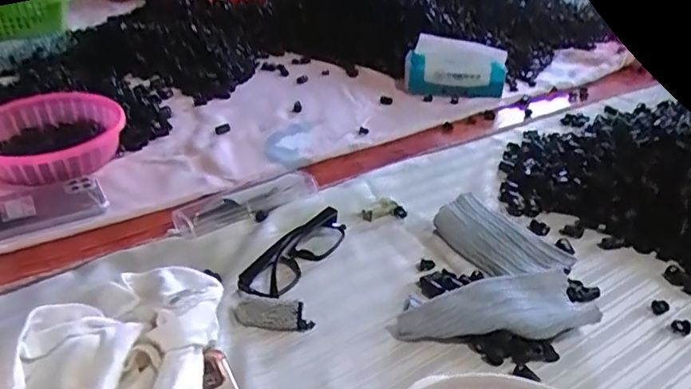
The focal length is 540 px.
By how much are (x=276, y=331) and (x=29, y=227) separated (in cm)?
35.7

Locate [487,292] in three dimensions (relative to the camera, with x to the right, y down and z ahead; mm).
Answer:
(116, 81, 444)

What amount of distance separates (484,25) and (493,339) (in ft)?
2.653

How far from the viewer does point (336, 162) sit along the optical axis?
0.733m

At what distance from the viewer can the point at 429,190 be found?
0.663 metres

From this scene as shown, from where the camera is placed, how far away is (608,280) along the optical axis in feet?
1.646

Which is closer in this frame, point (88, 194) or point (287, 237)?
point (287, 237)

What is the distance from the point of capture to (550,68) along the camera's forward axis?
3.389 ft

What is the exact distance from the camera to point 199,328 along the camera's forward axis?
1.281 feet

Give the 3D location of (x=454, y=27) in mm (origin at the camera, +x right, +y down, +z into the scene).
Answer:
(208, -319, 1037)

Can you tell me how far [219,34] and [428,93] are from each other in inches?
15.47

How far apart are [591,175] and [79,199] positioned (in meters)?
0.598

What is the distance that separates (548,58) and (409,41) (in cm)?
29.8

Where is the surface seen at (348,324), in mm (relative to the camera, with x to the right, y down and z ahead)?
(2, 112, 464)

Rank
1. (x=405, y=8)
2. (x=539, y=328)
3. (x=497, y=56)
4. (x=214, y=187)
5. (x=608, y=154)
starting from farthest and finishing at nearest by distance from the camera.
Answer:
(x=405, y=8), (x=497, y=56), (x=214, y=187), (x=608, y=154), (x=539, y=328)

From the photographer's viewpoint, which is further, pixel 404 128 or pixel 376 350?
pixel 404 128

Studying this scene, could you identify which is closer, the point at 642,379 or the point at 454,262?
the point at 642,379

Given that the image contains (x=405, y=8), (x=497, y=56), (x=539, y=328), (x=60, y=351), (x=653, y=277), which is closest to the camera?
(x=60, y=351)

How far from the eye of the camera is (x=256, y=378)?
1.354 ft

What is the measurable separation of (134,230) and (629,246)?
536mm

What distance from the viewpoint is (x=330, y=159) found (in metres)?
0.736

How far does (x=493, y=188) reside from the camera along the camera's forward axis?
64.9 centimetres

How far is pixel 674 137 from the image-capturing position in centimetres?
60.2
